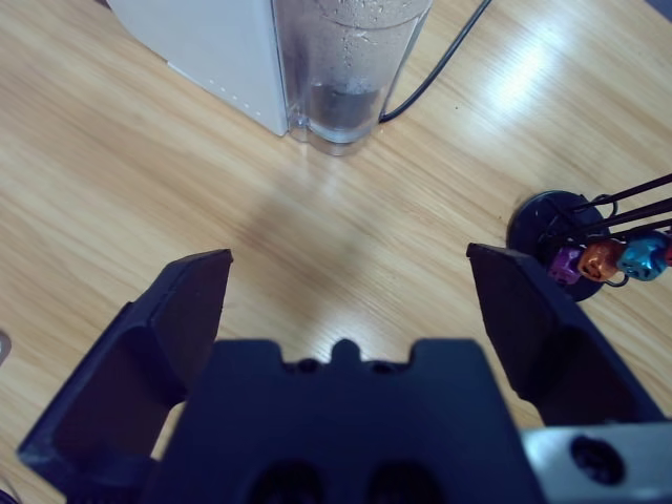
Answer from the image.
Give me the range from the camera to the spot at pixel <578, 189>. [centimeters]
The spot at pixel <578, 189> appears at a camera distance of 31.9 cm.

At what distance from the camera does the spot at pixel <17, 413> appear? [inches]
In camera coordinates, the spot at pixel <17, 413> has a depth of 9.3 in.

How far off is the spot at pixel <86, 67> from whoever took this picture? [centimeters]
The z-distance from the camera to the spot at pixel <86, 67> is 27.2 cm.

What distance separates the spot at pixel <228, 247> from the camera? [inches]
Looking through the camera, the spot at pixel <228, 247> is about 10.7 in away.

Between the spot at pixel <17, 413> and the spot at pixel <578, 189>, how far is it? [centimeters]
The direct distance between the spot at pixel <578, 189> and the spot at pixel <17, 413> works out to 54.5 cm.

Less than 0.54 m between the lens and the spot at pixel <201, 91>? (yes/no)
Yes.

